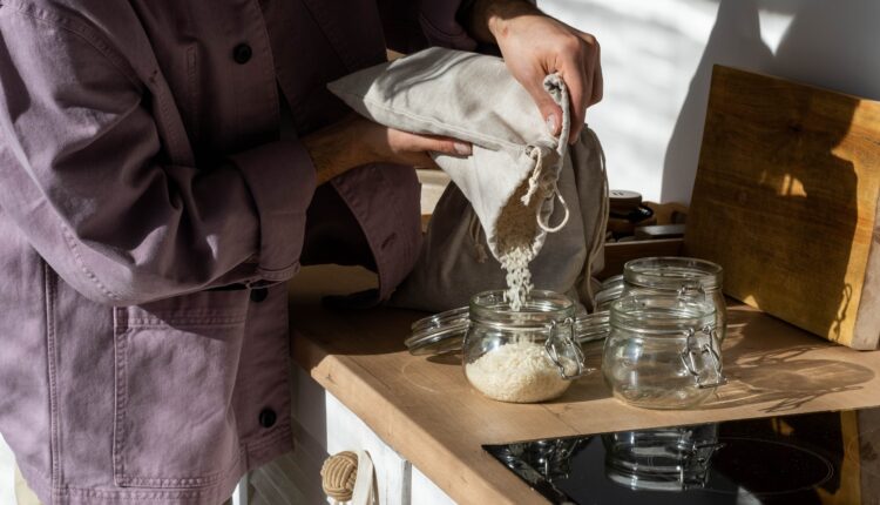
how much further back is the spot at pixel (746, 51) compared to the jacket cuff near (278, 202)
around 0.36 m
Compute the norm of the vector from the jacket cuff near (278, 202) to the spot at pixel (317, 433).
around 0.28 m
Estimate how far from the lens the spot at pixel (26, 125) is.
around 1.73 m
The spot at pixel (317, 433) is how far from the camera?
around 2.00 m
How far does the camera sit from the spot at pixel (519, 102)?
around 1.81 m
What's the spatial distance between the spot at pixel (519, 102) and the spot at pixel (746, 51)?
around 0.49 m
